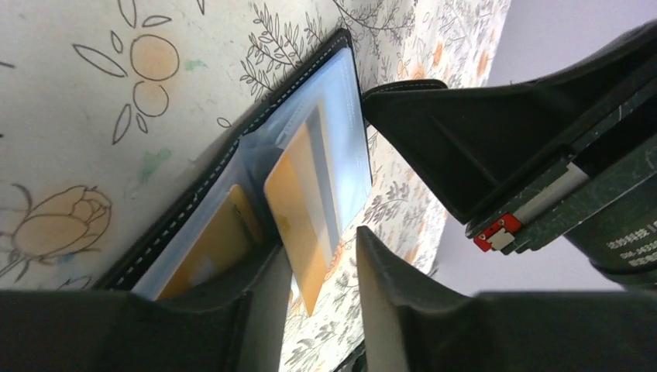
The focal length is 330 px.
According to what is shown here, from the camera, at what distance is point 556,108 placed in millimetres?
132

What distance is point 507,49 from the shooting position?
595 millimetres

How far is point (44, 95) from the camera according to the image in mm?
66

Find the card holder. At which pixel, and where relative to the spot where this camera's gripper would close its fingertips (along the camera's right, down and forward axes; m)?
[345, 155], offset (0.009, -0.036, 0.015)

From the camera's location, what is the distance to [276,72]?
12.1 centimetres

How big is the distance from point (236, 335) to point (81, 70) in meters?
0.063

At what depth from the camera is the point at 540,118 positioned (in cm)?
13.8

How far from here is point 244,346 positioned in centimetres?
6.6

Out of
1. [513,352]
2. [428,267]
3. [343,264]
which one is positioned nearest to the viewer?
[513,352]

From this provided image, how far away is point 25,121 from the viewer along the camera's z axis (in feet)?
0.210

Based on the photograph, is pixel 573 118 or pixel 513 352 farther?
pixel 573 118

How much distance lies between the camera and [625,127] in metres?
0.127

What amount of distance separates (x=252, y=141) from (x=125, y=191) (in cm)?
4.2

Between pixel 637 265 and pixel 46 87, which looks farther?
pixel 637 265

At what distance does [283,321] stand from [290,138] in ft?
0.219

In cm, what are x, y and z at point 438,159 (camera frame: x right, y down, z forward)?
(5.3, -1.5, 16.4)

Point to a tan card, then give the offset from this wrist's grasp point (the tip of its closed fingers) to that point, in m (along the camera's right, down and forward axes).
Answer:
[302,221], offset (-0.009, -0.006, -0.012)

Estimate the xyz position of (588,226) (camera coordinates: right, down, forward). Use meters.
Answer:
(0.105, 0.015, 0.134)

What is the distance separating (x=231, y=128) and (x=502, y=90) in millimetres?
112
